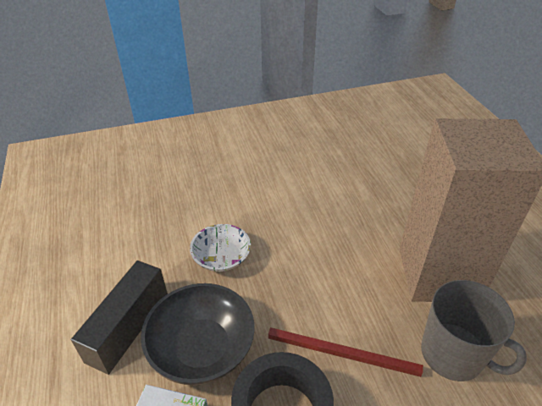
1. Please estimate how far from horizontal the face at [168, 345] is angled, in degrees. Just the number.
28
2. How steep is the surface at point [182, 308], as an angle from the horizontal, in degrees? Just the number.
38
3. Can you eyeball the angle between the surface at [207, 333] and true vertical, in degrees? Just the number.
90
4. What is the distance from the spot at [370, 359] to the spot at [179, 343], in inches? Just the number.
9.5
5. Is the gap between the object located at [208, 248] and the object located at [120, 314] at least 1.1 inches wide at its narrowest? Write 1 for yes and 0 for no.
1
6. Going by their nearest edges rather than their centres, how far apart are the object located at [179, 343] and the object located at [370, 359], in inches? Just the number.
0.9
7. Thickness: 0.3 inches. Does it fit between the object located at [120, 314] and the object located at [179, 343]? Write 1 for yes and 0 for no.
1
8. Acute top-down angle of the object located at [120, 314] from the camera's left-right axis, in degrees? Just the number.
66
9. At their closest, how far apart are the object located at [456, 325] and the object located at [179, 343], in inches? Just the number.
8.2
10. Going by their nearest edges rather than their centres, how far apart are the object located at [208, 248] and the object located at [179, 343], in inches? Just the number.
1.3
